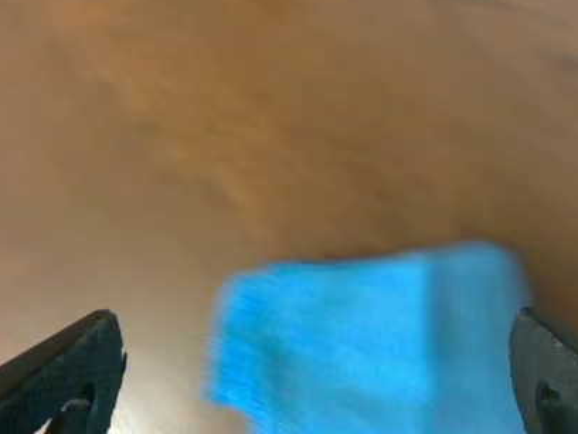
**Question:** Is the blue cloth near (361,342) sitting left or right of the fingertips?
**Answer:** Right, as far as I can tell.

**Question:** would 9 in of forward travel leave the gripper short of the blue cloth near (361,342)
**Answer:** no

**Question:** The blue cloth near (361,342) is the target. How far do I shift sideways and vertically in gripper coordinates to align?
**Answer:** Shift 1.0 in right and 3.6 in down.

